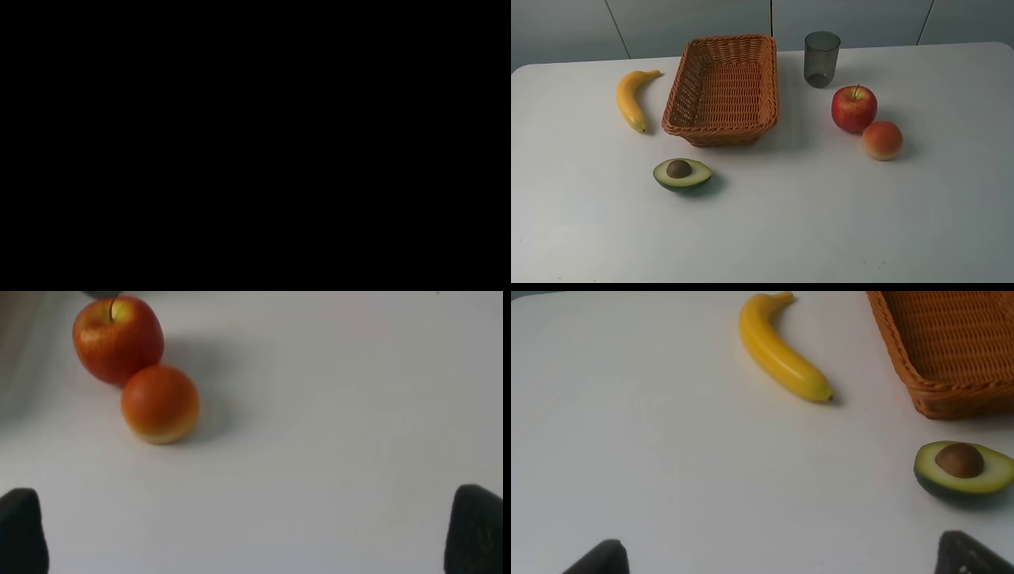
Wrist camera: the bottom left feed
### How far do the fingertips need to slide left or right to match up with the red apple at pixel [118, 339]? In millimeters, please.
Left 94 mm.

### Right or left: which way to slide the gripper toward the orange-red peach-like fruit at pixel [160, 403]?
Left.

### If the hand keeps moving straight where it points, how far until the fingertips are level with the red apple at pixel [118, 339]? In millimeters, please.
312 mm.

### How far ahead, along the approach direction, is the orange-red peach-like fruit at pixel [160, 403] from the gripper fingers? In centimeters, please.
26.9 cm.

